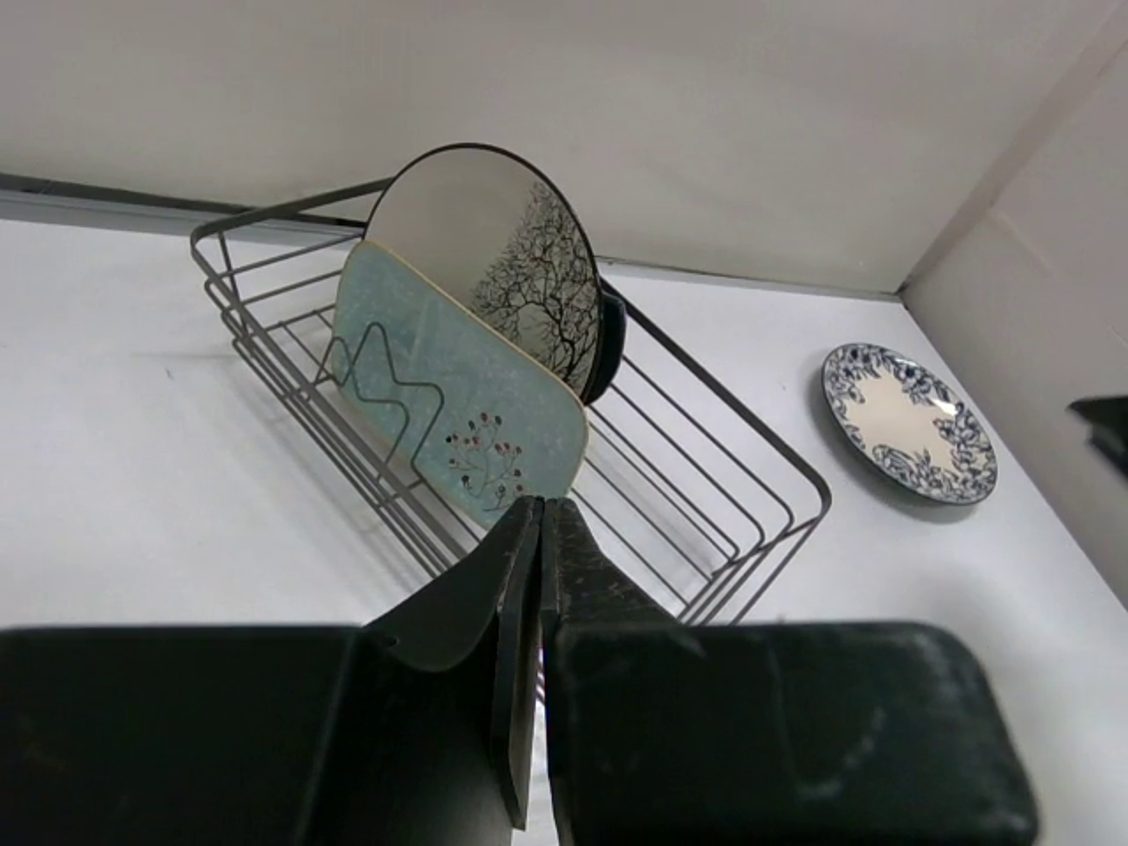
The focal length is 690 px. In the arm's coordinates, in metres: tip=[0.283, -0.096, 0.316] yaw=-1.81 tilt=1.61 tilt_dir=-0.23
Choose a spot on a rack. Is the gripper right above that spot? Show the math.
Rack: pixel (698, 501)
Going straight down, the gripper lands at: (372, 822)
Error right in the image: about 0.223 m
Error up in the image: about 0.255 m
Image right, in the arm's axes = (cos(yaw), sin(yaw)) = (cos(-1.81), sin(-1.81)) = (-0.237, -0.972)
Image up, in the arm's axes = (-sin(yaw), cos(yaw)) = (0.972, -0.237)
Move = error right * image right + error up * image up = 0.223 * (-0.237, -0.972) + 0.255 * (0.972, -0.237) = (0.195, -0.277) m
Goal = tip + move = (0.283, -0.096) + (0.195, -0.277) = (0.478, -0.373) m
Distance to move = sqrt(0.195^2 + (-0.277)^2) = 0.339 m
Lined up (within 0.02 m)? 0.339 >= 0.02, so no
